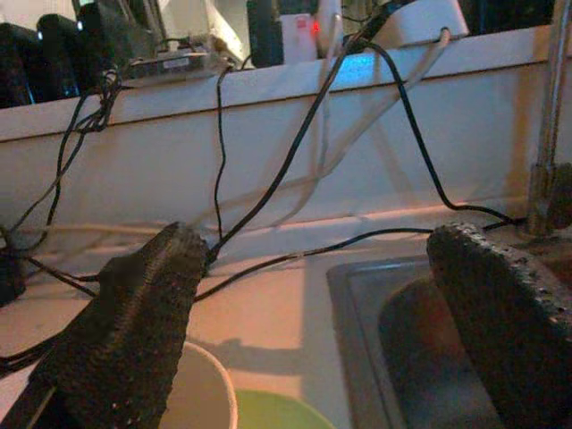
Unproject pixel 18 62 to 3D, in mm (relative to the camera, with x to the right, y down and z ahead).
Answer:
(-362, -202, 484)

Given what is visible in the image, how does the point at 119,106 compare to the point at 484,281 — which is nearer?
the point at 484,281

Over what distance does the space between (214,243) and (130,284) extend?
41.1 cm

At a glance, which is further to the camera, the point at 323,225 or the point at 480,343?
the point at 323,225

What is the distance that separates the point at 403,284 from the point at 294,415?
0.203 metres

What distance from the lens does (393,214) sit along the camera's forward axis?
468mm

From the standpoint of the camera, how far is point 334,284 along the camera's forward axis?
0.395m

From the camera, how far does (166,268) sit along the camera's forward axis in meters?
0.079

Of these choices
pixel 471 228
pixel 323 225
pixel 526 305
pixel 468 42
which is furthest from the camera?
pixel 323 225

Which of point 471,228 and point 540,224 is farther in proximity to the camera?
point 540,224

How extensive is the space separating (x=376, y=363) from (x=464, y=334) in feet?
0.717

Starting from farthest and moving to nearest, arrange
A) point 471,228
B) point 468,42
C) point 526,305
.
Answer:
1. point 468,42
2. point 471,228
3. point 526,305

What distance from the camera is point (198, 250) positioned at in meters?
0.098

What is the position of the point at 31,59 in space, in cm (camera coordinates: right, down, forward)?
(-34.8, -20.8, 48.9)

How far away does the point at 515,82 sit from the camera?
40.6 cm

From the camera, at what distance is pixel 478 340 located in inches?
3.00

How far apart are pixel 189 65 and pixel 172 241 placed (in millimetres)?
341

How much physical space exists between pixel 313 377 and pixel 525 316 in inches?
9.32

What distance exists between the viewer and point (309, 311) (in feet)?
1.170

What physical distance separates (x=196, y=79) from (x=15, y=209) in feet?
1.018

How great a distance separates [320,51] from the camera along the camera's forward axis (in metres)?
0.446

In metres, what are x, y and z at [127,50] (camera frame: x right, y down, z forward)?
(-0.226, -0.229, 0.507)

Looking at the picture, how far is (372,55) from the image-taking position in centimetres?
39.3
